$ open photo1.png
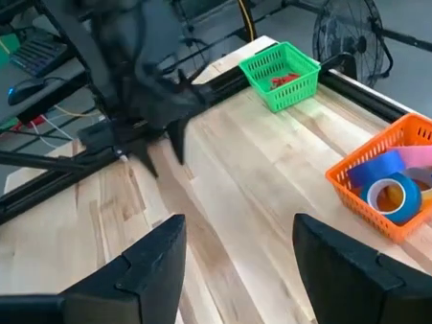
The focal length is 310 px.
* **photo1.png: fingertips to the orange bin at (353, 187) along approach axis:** 26.1 centimeters.
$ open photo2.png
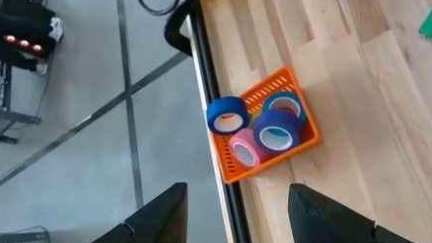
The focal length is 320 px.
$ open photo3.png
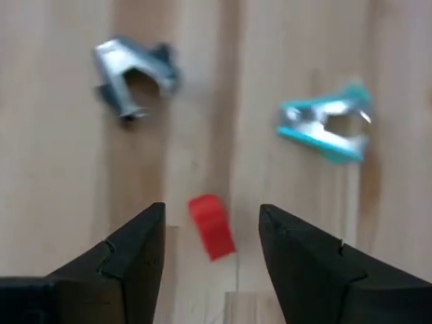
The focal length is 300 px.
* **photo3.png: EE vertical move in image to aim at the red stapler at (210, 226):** Down.
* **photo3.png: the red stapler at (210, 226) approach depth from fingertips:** 5.8 centimeters.
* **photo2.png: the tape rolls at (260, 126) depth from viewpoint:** 41.1 centimeters.
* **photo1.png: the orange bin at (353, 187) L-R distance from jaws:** 16.2 centimeters to the right.
